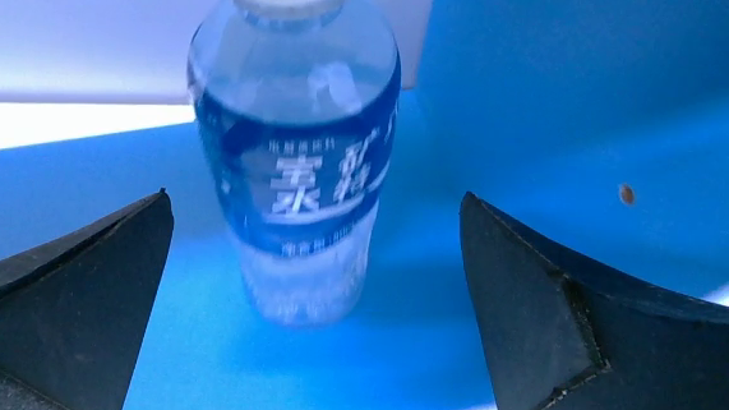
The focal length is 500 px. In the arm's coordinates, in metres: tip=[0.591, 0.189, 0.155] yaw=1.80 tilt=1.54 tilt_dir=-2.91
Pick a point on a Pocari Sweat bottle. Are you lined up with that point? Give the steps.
Pocari Sweat bottle: at (293, 72)
Spot straight below the gripper: (312, 208)
Error right in the image ≈ -0.004 m
Error up in the image ≈ 0.009 m
Image right, in the arm's axes = (cos(yaw), sin(yaw)) = (cos(1.80), sin(1.80)) = (-0.227, 0.974)
Image up, in the arm's axes = (-sin(yaw), cos(yaw)) = (-0.974, -0.227)
Move = error right × image right + error up × image up = -0.004 × (-0.227, 0.974) + 0.009 × (-0.974, -0.227) = (-0.008, -0.006) m
Goal = tip + move = (0.591, 0.189) + (-0.008, -0.006) = (0.583, 0.183) m
Distance to move = √((-0.008)² + (-0.006)²) = 0.010 m
Lined up (within 0.02 m)? 0.010 < 0.02, so yes
